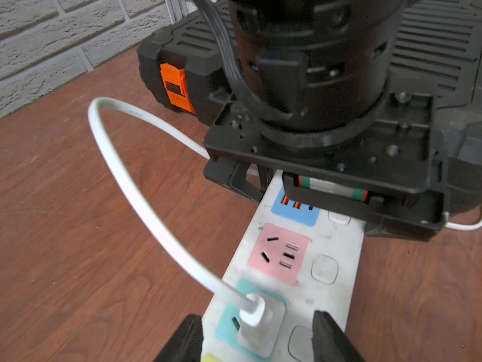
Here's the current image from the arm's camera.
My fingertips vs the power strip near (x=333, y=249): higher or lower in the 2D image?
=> lower
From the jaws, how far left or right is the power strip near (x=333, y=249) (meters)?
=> right 0.043
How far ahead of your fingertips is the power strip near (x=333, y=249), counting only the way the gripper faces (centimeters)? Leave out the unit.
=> 5.2
